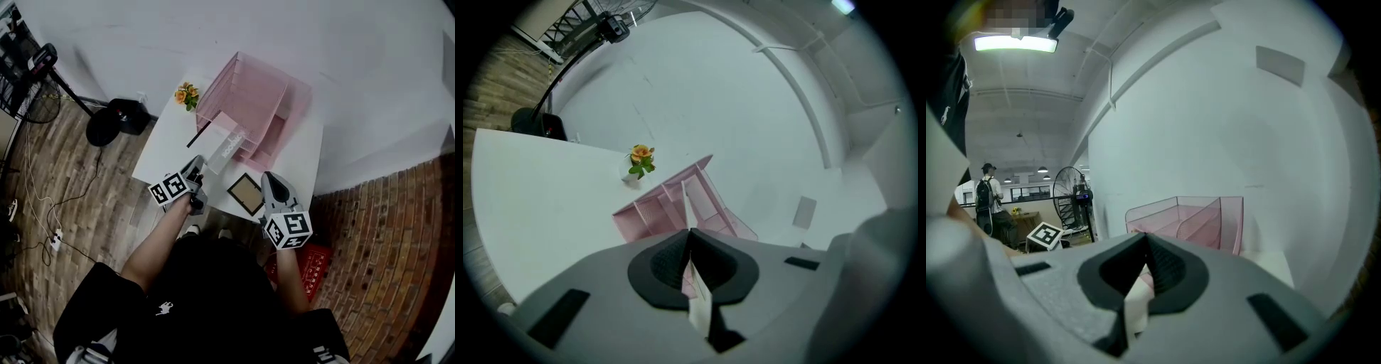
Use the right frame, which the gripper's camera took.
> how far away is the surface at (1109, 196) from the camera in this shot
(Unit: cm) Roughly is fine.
about 122 centimetres
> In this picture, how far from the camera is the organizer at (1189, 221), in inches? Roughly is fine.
about 9 inches
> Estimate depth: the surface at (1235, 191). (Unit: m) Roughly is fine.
about 0.40 metres
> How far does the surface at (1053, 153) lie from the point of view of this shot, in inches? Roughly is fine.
about 146 inches
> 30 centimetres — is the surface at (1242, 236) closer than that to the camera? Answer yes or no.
no
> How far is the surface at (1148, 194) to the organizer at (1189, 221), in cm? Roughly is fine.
about 56 centimetres
